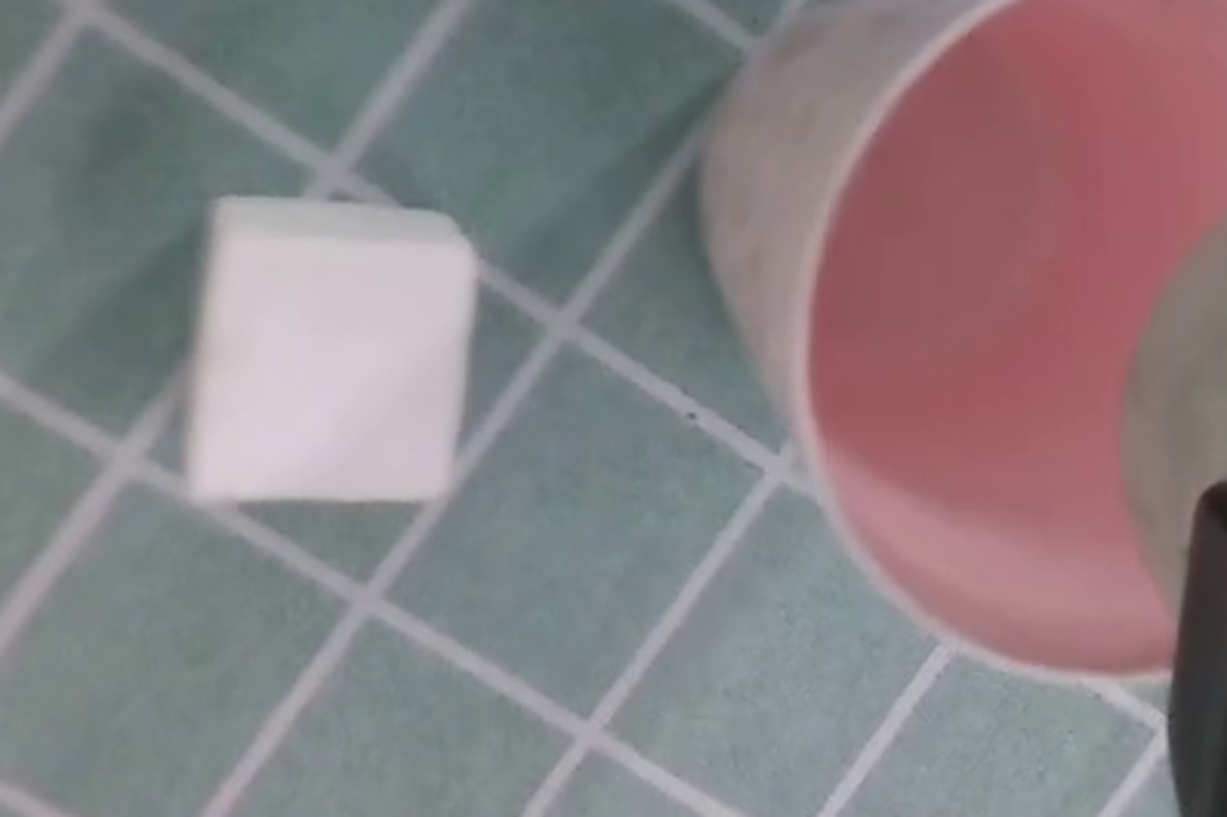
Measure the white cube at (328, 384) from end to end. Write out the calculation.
Actual span ≈ 3.8 cm
Edges: (320, 498), (343, 203)
Apparent span = √((343 - 320)² + (498 - 203)²) = 296 px
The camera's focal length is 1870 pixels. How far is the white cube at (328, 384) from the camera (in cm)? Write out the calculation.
Depth = focal length × actual span / apparent span = 1870 × 3.8 / 296 = 24.0 cm
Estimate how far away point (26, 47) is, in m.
0.252
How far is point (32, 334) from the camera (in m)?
0.256
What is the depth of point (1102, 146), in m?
0.263
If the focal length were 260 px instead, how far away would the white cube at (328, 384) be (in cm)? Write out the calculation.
Depth = focal length × actual span / apparent span = 260 × 3.8 / 296 = 3.3 cm
